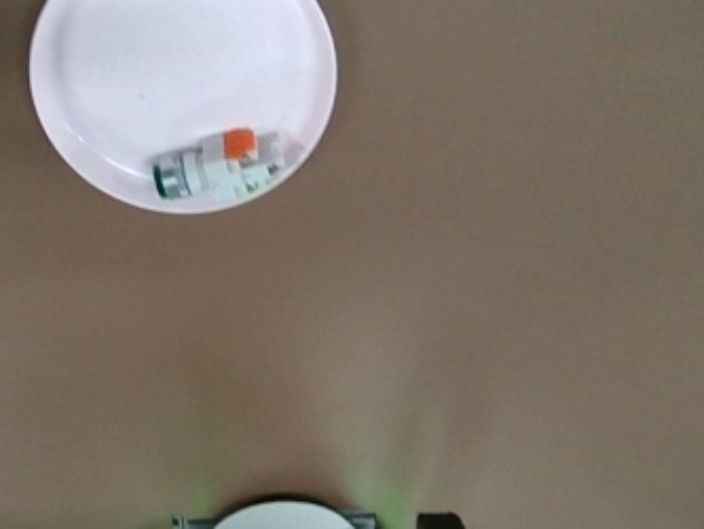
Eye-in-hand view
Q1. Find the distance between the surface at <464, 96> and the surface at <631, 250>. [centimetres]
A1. 18.8 cm

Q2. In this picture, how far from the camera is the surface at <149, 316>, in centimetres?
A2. 60.1 cm

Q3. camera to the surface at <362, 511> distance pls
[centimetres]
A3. 77.0 cm

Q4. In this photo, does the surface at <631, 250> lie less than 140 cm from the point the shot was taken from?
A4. Yes

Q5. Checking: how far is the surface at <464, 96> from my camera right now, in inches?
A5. 21.0 in

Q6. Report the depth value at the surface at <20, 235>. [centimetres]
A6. 54.2 cm

